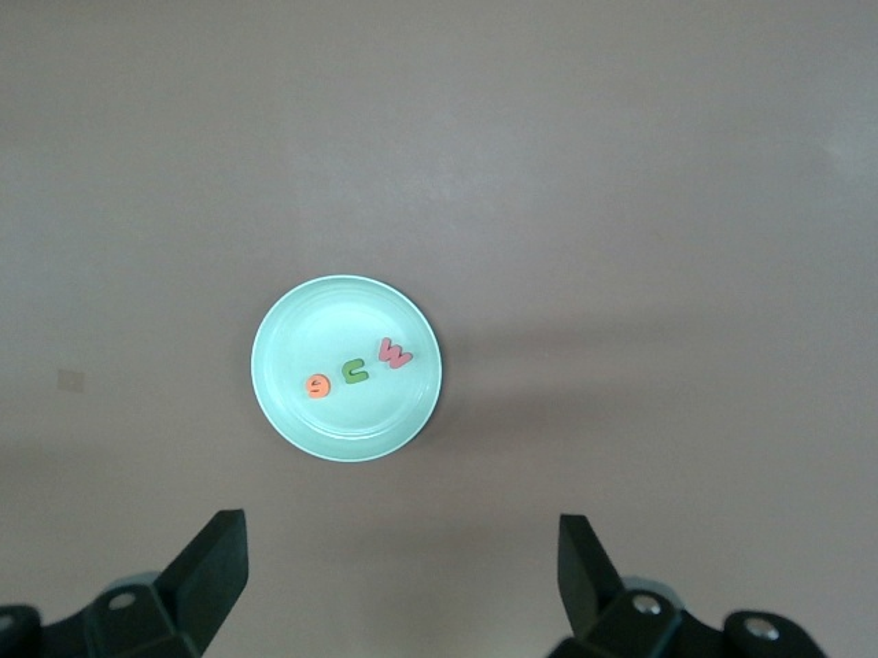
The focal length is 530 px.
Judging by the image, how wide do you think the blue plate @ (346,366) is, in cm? Approximately 19.7 cm.
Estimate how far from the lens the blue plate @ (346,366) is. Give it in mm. Looks like 567 mm.
